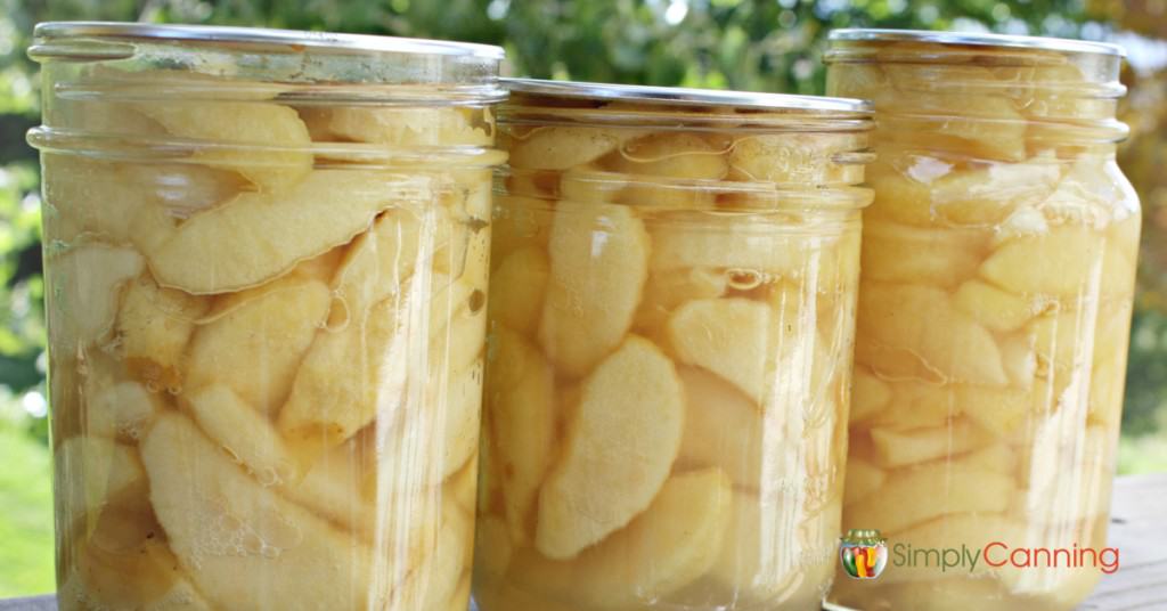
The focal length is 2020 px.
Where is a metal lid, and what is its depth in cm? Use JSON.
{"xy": [263, 39], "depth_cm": 36.5}
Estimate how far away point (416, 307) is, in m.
0.389
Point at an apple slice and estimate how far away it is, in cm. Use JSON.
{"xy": [275, 230], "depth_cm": 37.0}
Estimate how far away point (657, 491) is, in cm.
42.1
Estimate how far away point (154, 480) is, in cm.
38.0
